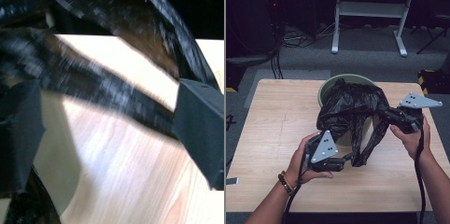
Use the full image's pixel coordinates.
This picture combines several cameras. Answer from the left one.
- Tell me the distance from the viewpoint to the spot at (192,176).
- ~0.284 metres
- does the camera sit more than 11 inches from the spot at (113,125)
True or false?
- true
